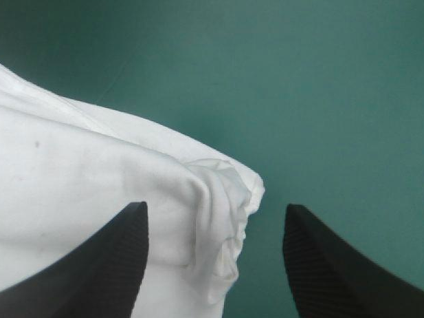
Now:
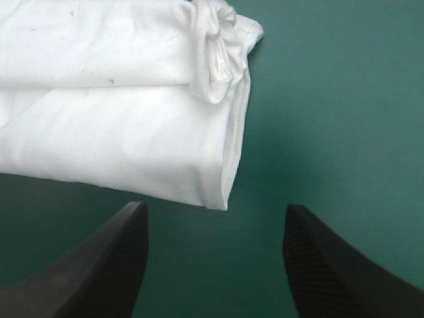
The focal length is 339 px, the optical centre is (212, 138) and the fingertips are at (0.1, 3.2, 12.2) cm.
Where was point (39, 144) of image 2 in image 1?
out of view
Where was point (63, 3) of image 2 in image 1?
[27, 125]
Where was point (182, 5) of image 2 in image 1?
[192, 182]
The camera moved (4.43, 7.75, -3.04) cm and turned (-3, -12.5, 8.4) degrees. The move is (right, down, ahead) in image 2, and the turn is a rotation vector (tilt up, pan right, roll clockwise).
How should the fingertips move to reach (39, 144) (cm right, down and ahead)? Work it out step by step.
Match in image 1: out of view, so can't triangulate
Estimated depth ≈ 20.8 cm
Right of the camera = (x − centre x) × depth ÷ focal length = (39 − 212) × 20.8 ÷ 339 = -10.6 cm
Down from the camera = (y − centre y) × depth ÷ focal length = (144 − 138) × 20.8 ÷ 339 = 0.4 cm
From the fingertips = (right, down, depth) − fingertips = (-10.6, 0.4, 20.8) − (0.1, 3.2, 12.2) = (-10.7, -2.8, 8.6) cm
Between the fingers? no
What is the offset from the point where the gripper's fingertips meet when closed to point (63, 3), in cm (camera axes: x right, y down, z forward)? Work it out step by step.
Match in image 1: (27, 125)
Lens distortion: small
Corrected for the turn = (27, 125) rotated by (3, 12.5, -8.4) degrees = (112, 129)
Shift in y = 129 − 3 = 126 px
Pixels from centre = 129 − 138 = -9 px
Depth = (focal length × move down − pixels from centre × move ahead) ÷ shift = (339 × 7.75 − (-9) × (-3.04)) ÷ 126 = (2627.25 − 27.36) ÷ 126 = 2599.89 ÷ 126 = 20.6 cm
Right of the camera ≈ -8.9 cm
Down from the camera ≈ -8.1 cm
From the fingertips = (right, down, depth) − fingertips = (-8.9, -8.1, 20.6) − (0.1, 3.2, 12.2) = (-9.0, -11.3, 8.4) cm
Between the fingers? no
